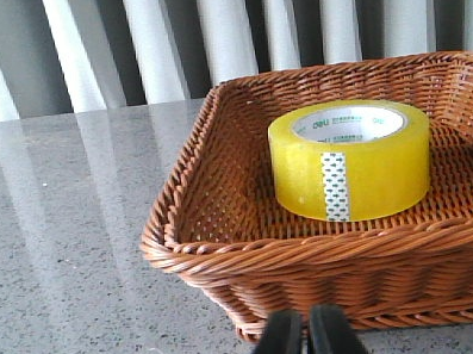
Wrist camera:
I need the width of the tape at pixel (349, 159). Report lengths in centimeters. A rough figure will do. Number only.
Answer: 11
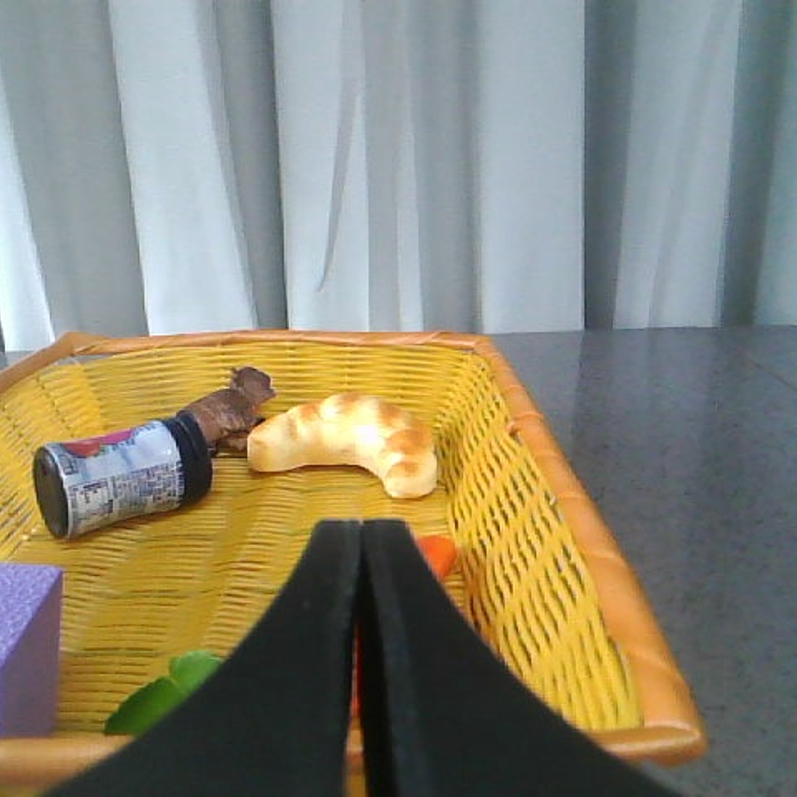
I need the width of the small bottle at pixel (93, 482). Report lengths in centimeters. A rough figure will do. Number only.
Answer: 4
